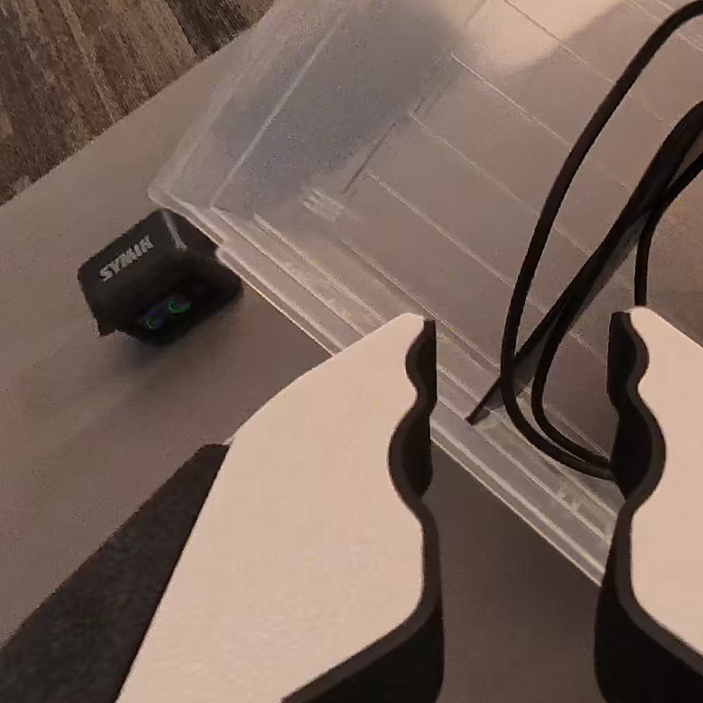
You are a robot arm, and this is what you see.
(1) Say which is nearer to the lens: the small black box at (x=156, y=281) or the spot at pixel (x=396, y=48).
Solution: the spot at pixel (x=396, y=48)
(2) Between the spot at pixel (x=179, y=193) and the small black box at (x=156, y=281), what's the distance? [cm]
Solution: around 18.0 cm
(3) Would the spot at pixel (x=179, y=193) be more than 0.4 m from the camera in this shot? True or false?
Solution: false
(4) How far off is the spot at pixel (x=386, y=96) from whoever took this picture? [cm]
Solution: around 35.5 cm
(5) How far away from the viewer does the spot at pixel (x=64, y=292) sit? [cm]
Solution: around 60.3 cm
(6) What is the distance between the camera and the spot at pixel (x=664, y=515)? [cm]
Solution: around 7.7 cm
